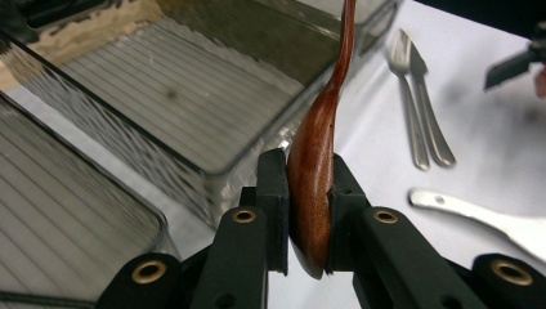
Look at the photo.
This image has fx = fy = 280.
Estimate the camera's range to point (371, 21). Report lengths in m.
Looking through the camera, point (371, 21) is about 0.238 m away.
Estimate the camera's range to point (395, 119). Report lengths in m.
Looking through the camera, point (395, 119) is about 0.274 m away.
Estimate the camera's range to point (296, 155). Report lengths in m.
Looking through the camera, point (296, 155) is about 0.087 m away.
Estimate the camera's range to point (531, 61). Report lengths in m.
Looking through the camera, point (531, 61) is about 0.241 m away.
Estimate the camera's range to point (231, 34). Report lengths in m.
Looking through the camera, point (231, 34) is about 0.290 m away.
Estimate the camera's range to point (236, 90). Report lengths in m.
Looking through the camera, point (236, 90) is about 0.275 m away.
